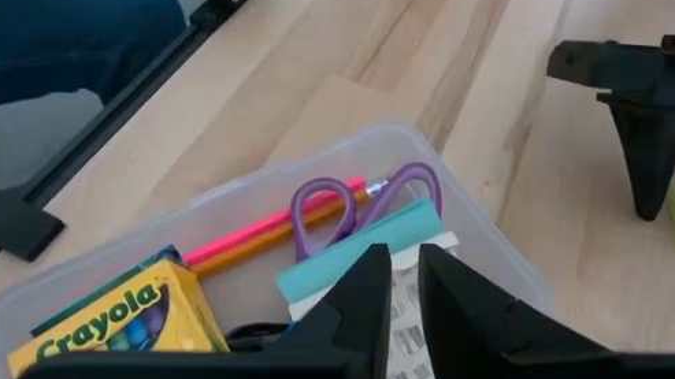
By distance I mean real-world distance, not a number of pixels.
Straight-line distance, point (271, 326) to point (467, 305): 16.0 cm.
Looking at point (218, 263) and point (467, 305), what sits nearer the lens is point (467, 305).
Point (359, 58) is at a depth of 31.4 cm.
